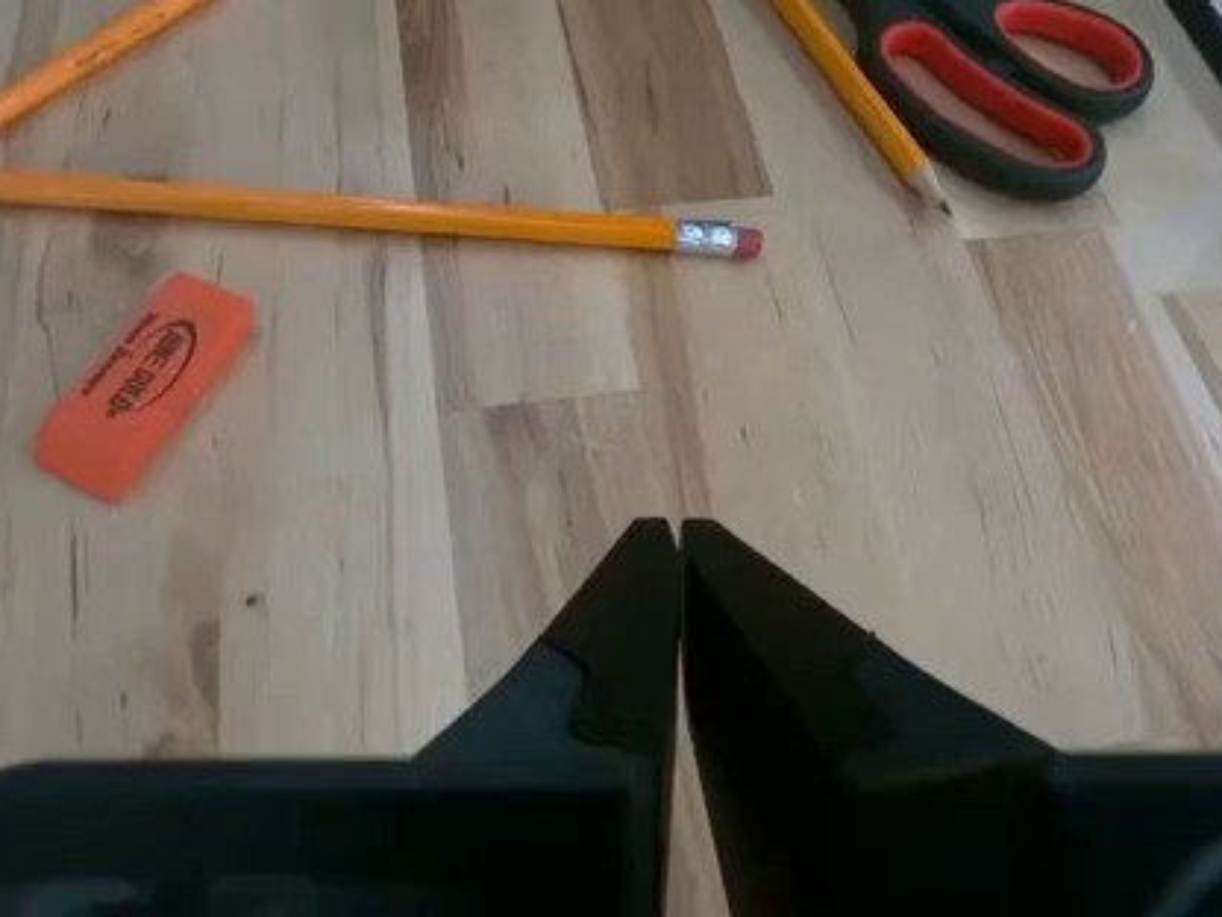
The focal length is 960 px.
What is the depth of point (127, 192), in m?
0.215
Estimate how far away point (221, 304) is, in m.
0.204
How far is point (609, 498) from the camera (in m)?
0.193
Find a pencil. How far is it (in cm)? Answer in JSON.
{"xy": [7, 186], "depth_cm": 21.4}
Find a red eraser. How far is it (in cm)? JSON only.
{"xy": [104, 430], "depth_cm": 18.9}
